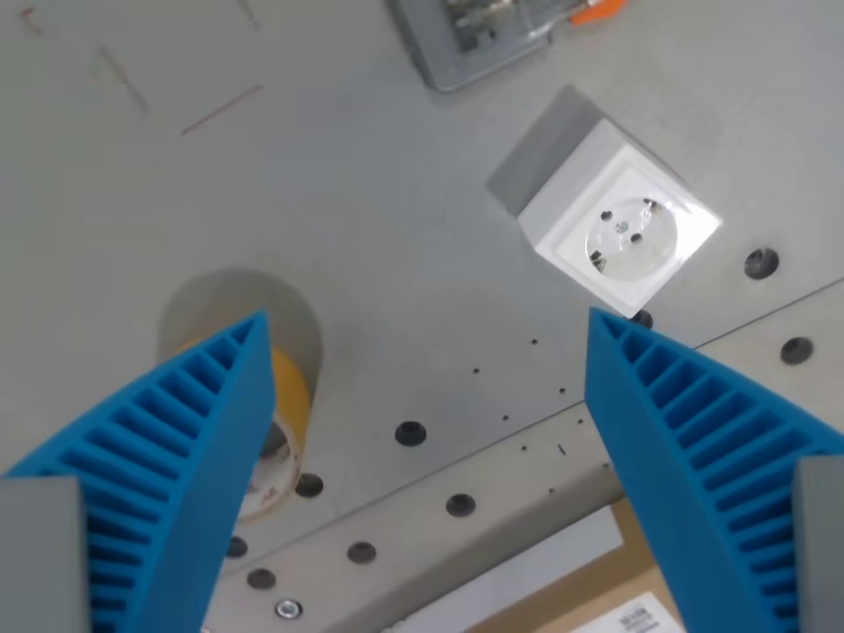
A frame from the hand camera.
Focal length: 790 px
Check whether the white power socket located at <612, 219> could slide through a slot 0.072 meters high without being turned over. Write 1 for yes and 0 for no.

1

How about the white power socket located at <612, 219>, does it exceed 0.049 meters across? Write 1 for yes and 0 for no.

1

